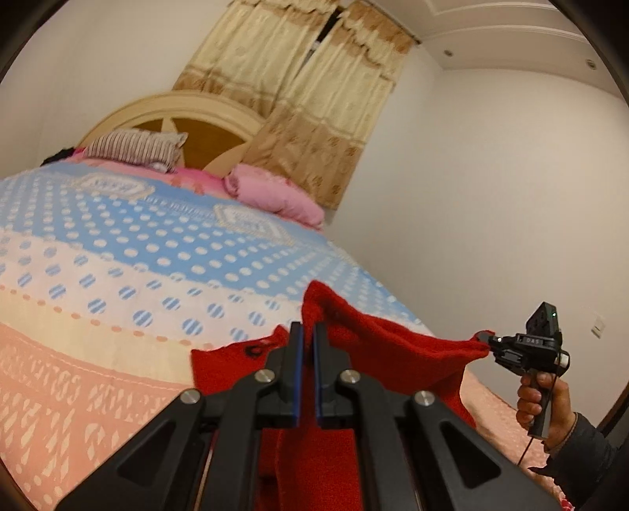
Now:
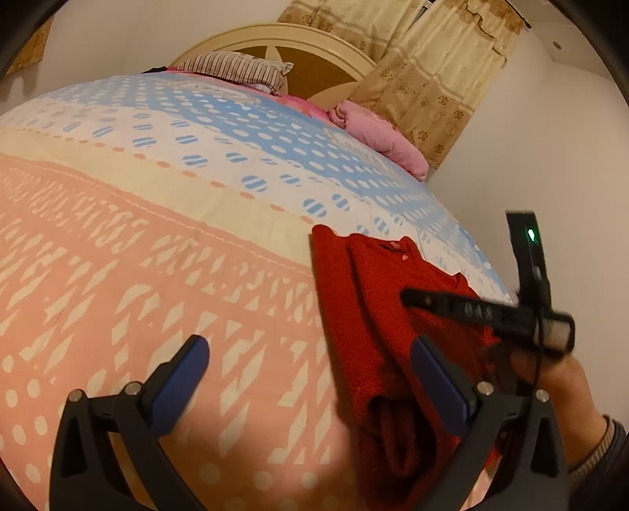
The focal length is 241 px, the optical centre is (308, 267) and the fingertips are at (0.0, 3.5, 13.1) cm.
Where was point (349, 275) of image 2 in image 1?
[218, 384]
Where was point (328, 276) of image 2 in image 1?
[204, 389]
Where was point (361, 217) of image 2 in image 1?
[235, 319]
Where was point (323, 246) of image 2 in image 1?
[197, 366]
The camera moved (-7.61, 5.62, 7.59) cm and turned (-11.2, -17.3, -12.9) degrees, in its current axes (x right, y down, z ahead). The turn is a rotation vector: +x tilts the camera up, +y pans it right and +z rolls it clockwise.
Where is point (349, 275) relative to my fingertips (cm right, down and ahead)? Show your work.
In image 1: (218, 384)
Lens distortion: too large to triangulate
Depth by eye ≈ 17.7 cm
Right of the camera = (x − centre x) × depth ÷ focal length = (349 − 308) × 17.7 ÷ 241 = 3.0 cm
Down from the camera = (y − centre y) × depth ÷ focal length = (275 − 267) × 17.7 ÷ 241 = 0.6 cm
Offset = (right, down, depth) − fingertips = (3.0, 0.6, 17.7) − (0.0, 3.5, 13.1) = (3.0, -2.9, 4.6) cm
Between the fingers? no
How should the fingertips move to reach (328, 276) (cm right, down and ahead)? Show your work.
In image 1: (204, 389)
Lens distortion: too large to triangulate
Depth by eye ≈ 17.2 cm
Right of the camera = (x − centre x) × depth ÷ focal length = (328 − 308) × 17.2 ÷ 241 = 1.4 cm
Down from the camera = (y − centre y) × depth ÷ focal length = (276 − 267) × 17.2 ÷ 241 = 0.6 cm
Offset = (right, down, depth) − fingertips = (1.4, 0.6, 17.2) − (0.0, 3.5, 13.1) = (1.4, -2.9, 4.1) cm
Between the fingers? no
